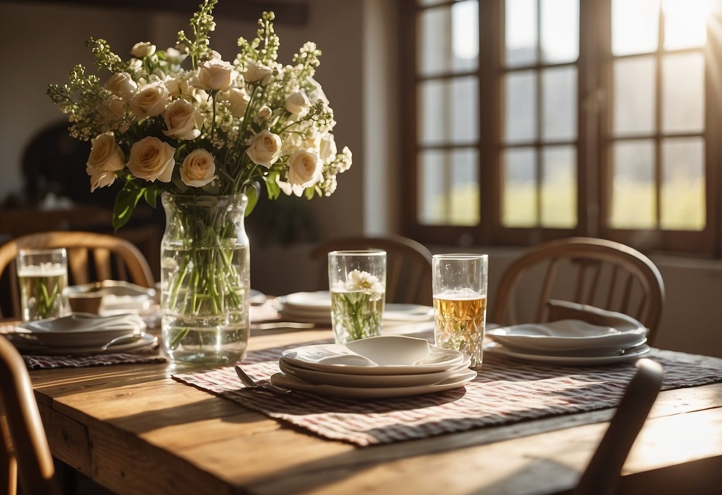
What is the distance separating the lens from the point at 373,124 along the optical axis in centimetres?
452

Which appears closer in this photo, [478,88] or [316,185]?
[316,185]

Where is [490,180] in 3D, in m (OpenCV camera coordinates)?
(0.64, -0.33, 4.19)

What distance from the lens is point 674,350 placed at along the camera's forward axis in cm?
322

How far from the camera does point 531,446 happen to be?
3.01ft

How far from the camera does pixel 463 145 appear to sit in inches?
170

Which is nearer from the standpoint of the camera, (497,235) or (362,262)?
(362,262)

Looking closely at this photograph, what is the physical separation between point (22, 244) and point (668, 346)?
7.74 ft

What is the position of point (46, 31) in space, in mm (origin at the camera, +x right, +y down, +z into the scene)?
(-2468, -1699, 6631)

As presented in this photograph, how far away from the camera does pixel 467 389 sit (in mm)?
1192

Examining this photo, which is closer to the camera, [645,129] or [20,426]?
[20,426]

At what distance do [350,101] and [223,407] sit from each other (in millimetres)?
3629

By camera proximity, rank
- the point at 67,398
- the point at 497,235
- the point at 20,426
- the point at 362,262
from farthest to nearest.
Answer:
1. the point at 497,235
2. the point at 362,262
3. the point at 67,398
4. the point at 20,426

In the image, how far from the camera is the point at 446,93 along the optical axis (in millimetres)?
4400

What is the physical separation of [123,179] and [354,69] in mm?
3253

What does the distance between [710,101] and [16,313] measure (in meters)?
2.61

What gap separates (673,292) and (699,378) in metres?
2.12

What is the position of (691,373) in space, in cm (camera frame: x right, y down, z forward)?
(52, 20, 132)

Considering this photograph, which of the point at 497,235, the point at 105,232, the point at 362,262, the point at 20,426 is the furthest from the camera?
the point at 105,232

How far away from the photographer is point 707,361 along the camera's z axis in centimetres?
144

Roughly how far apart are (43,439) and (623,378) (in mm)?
817

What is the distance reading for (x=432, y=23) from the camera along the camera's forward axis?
443 cm

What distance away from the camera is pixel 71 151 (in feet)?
22.2
